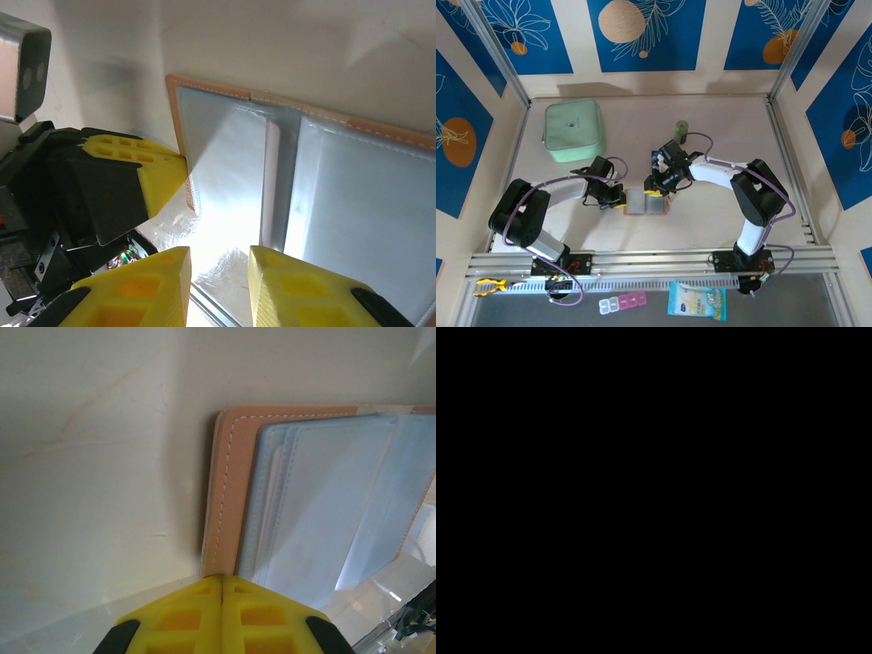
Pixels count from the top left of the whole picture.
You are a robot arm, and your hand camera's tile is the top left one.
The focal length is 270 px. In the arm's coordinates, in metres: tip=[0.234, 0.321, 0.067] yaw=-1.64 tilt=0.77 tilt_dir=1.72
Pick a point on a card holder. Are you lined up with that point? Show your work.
Card holder: at (327, 191)
Spot straight below the gripper: (290, 196)
Gap right in the picture ≈ 0.014 m
Gap up in the picture ≈ 0.012 m
Picture right, in the arm's axes = (cos(yaw), sin(yaw)) = (cos(-1.64), sin(-1.64)) = (-0.069, -0.998)
Picture up, in the arm's axes = (-sin(yaw), cos(yaw)) = (0.998, -0.069)
Move = gap right · picture right + gap up · picture up = 0.014 · (-0.069, -0.998) + 0.012 · (0.998, -0.069) = (0.011, -0.015) m
Goal = tip + move = (0.234, 0.321) + (0.011, -0.015) = (0.245, 0.306) m
Length of the move = √(0.011² + (-0.015)²) = 0.019 m
Lined up (within 0.02 m)? 0.019 < 0.02, so yes
